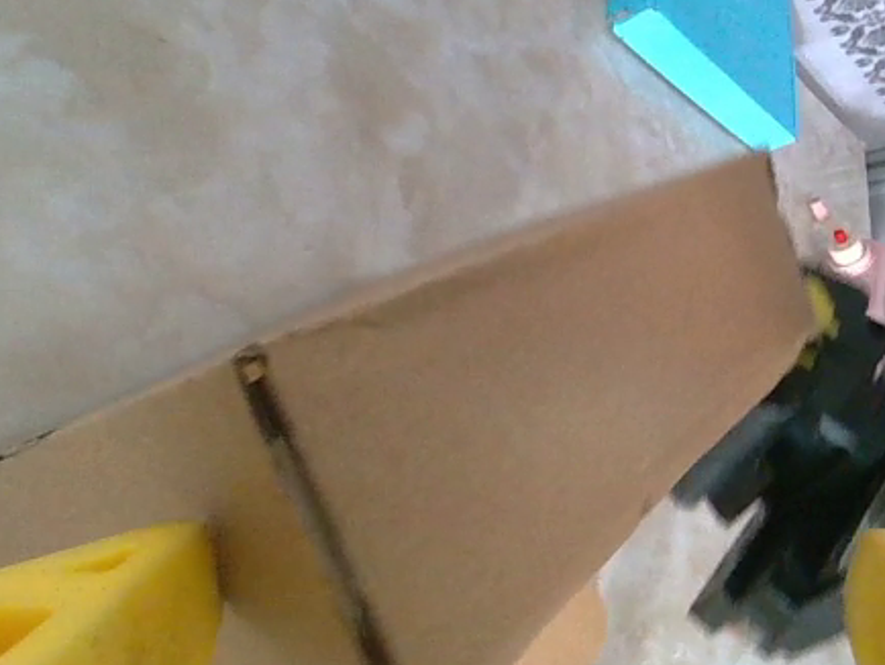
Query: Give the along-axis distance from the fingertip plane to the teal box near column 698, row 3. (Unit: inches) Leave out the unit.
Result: 16.8
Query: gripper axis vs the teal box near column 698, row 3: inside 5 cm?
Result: nope
